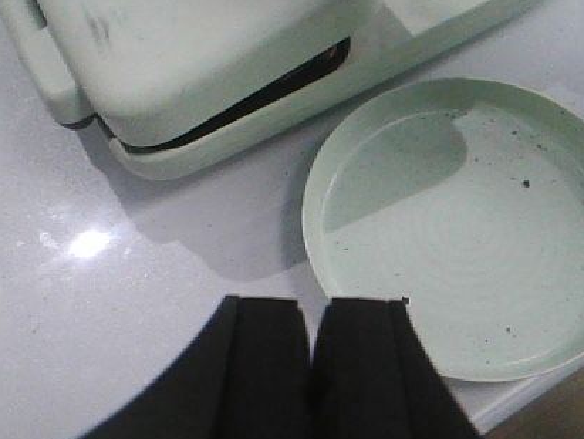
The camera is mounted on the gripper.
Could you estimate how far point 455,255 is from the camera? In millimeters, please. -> 386 mm or so.
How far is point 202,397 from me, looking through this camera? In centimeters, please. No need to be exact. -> 8 cm from the camera.
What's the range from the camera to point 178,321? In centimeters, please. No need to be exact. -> 39 cm.
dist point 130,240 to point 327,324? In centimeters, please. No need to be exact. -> It's about 32 cm.
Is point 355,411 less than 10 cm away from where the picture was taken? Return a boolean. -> True
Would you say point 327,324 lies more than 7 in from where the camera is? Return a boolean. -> False
